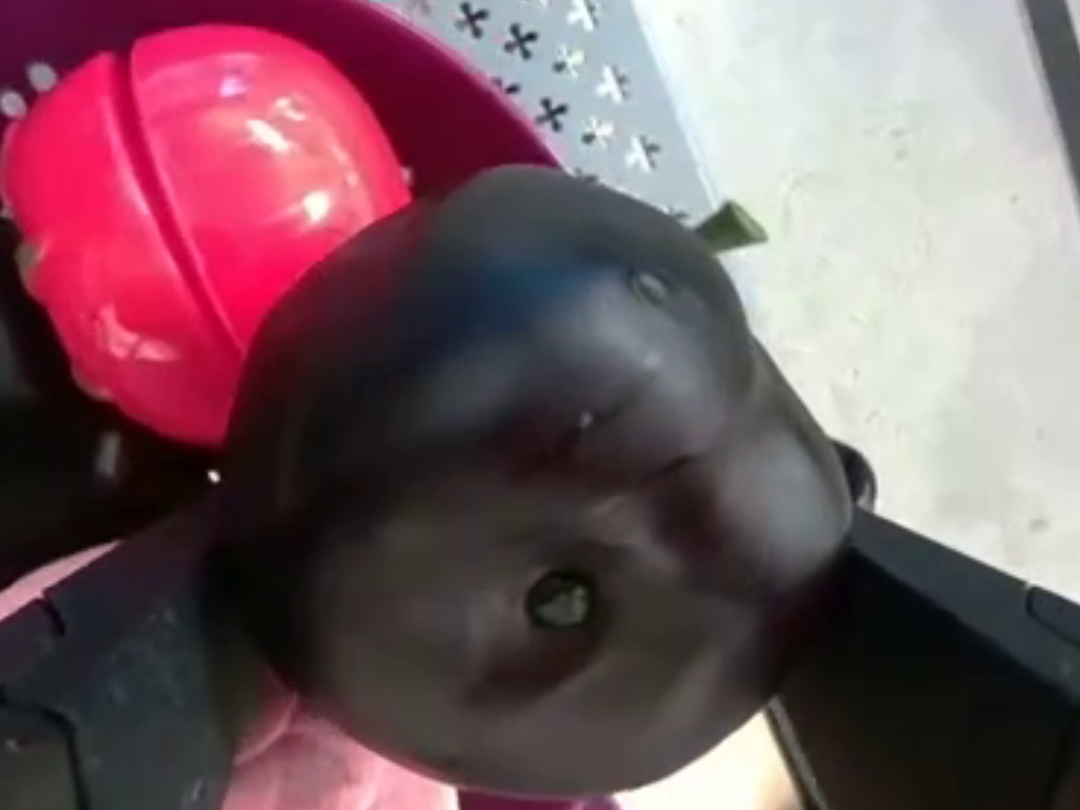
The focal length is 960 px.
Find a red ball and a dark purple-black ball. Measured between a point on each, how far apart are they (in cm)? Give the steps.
Red ball: at (192, 209), depth ~ 10.6 cm
Dark purple-black ball: at (526, 473), depth ~ 7.3 cm
Offset across the image ~ 4.2 cm
Depth offset = 10.6 - 7.3 = 3.3 cm
Total distance = sqrt(offset across the image**2 + depth offset**2) = sqrt(4.2**2 + 3.3**2) = 5.3 cm
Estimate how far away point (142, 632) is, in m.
0.070
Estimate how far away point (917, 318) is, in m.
1.401
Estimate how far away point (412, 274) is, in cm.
8.1
